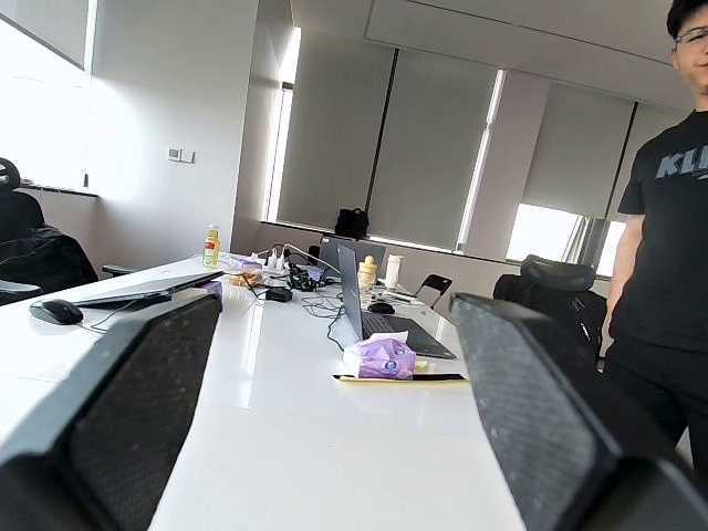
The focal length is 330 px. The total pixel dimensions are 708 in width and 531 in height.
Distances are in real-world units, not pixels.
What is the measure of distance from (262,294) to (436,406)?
0.771 m

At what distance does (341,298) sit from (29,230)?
1.381 metres

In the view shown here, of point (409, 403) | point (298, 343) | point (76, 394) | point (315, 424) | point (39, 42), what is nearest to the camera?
point (76, 394)

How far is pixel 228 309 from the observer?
3.133ft

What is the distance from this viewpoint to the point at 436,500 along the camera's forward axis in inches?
14.52

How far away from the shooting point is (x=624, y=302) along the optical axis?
2.665 feet

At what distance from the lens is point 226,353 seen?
66.0cm

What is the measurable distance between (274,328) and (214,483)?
20.97 inches

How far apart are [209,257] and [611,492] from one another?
61.57 inches

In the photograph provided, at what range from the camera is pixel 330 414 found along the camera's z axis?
506mm

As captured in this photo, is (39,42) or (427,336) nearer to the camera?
(427,336)

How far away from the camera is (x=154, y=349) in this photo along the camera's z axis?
70mm

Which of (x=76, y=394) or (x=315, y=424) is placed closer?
(x=76, y=394)

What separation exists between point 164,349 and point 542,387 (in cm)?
7.7

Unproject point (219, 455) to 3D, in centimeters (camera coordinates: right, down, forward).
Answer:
(-14.1, 19.4, 38.4)

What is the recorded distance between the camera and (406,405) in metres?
0.568

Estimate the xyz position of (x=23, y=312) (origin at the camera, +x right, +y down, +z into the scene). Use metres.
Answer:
(-0.655, 0.057, 0.683)

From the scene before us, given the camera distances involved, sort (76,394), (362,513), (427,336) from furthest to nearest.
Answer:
1. (427,336)
2. (362,513)
3. (76,394)

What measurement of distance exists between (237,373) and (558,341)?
1.928 feet

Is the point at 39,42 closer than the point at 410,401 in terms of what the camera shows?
No

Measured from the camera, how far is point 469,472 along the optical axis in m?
0.423

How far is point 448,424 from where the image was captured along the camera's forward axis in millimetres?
531

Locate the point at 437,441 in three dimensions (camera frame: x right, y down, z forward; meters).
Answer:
(0.134, 0.224, 0.478)
